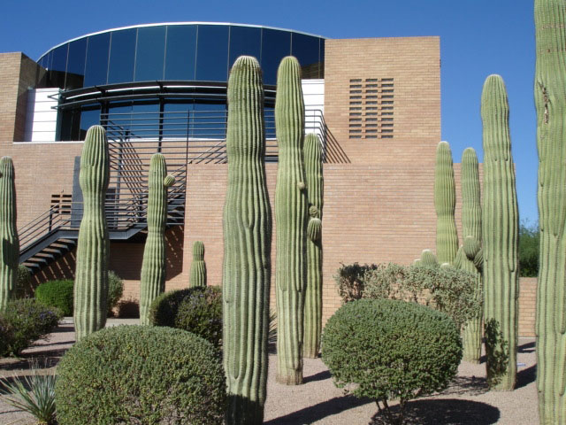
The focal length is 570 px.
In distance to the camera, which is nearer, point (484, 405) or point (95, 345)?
point (95, 345)

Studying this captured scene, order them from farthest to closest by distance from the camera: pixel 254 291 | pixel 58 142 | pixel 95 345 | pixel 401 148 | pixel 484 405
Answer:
pixel 58 142
pixel 401 148
pixel 484 405
pixel 254 291
pixel 95 345

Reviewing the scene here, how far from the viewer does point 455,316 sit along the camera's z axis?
884 cm

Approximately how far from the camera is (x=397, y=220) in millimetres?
15375

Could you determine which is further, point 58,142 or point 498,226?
point 58,142

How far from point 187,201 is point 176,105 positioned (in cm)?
831

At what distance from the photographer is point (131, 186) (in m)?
20.3

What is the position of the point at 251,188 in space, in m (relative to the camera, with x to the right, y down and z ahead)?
(-0.33, -0.26, 5.98)

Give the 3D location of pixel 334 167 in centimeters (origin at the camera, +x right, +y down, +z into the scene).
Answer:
(146, -126, 1595)

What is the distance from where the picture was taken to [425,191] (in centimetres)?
1539

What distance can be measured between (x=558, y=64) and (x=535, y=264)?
75.8 ft

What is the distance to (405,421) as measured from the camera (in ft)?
21.2

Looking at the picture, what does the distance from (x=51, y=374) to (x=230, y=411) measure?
3.81 metres

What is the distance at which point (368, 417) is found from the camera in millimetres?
6652

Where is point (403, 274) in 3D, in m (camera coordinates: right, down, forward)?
(1.95, 0.99, 9.15)

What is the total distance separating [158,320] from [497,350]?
5.41 metres

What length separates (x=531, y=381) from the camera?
8430mm

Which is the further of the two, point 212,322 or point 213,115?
point 213,115

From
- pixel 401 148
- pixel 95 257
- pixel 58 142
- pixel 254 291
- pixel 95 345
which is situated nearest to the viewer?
pixel 95 345

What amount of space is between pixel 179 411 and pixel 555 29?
5.21 meters

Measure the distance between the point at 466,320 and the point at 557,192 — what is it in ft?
12.6

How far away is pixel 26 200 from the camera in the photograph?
2136cm

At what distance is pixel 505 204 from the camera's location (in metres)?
7.77
